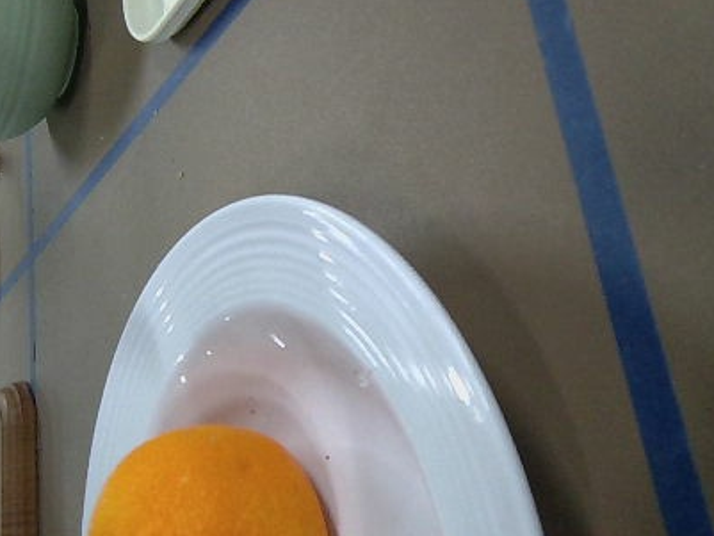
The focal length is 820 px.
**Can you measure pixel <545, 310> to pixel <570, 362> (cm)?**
1.3 cm.

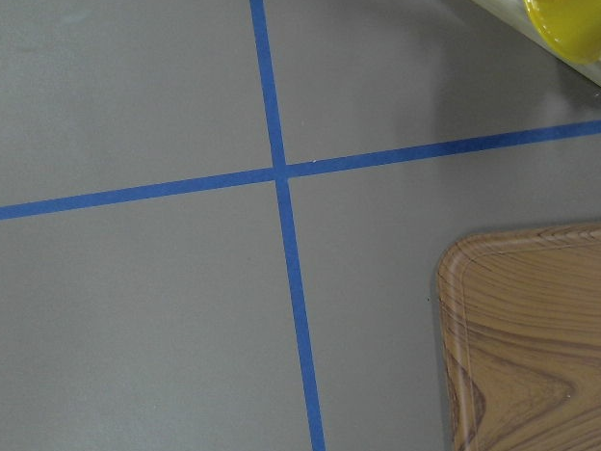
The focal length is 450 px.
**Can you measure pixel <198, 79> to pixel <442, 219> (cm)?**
21.4 cm.

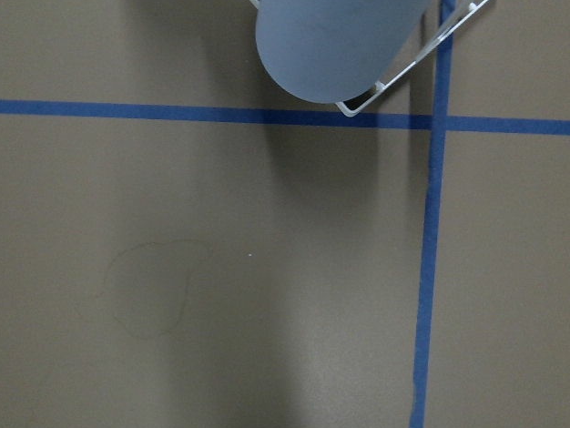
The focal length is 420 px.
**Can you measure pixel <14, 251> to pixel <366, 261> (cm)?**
25.8 cm.

